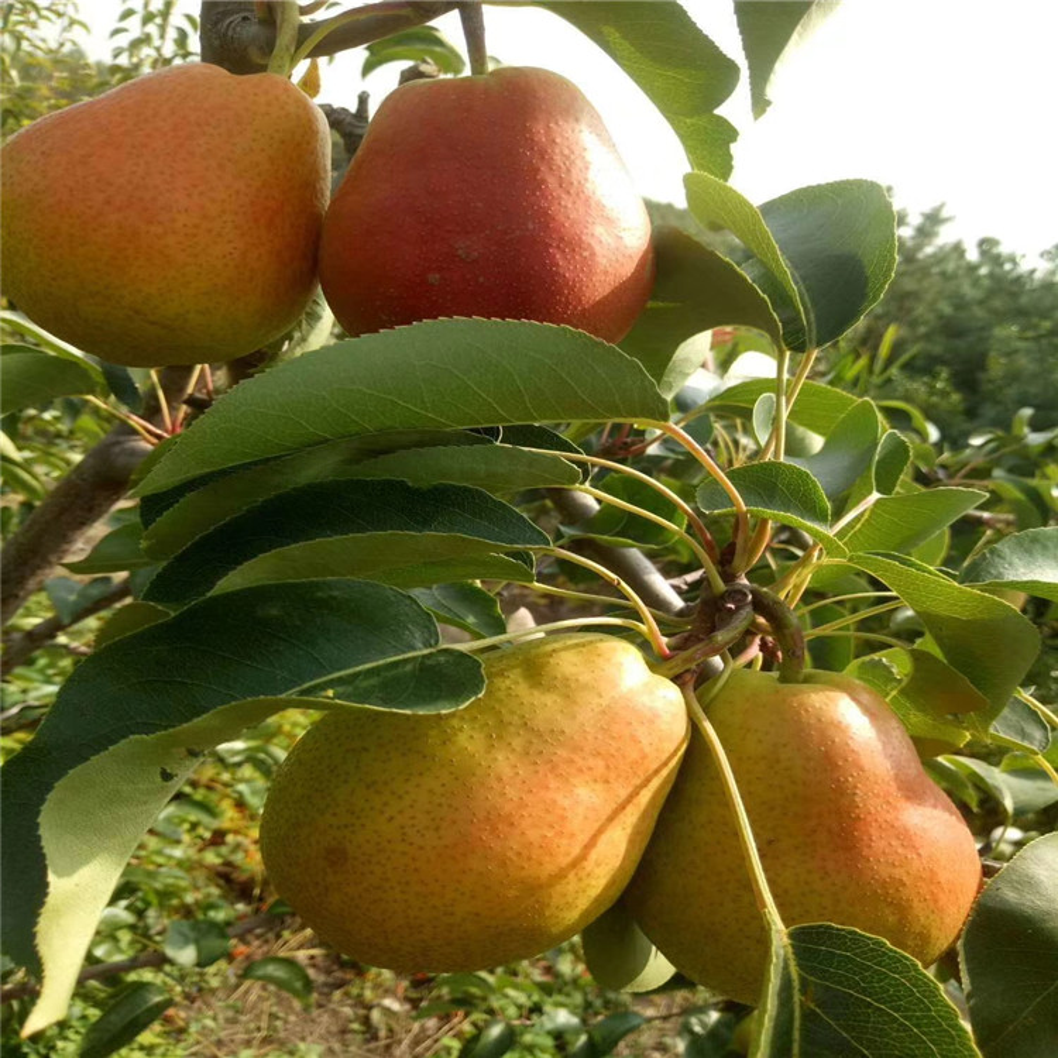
Looking through the camera, the cluster of pears near (611, 821) is about 30.8 cm away.
The span of the green leaf near (416, 391) along its longest direction is 9.2 cm.
The real-world distance between the cluster of pears near (611, 821) and the yellow green pear near (477, 809) is approximately 2.9 cm.
Of the two objects, the cluster of pears near (611, 821) and the yellow green pear near (477, 809), the larger is the cluster of pears.
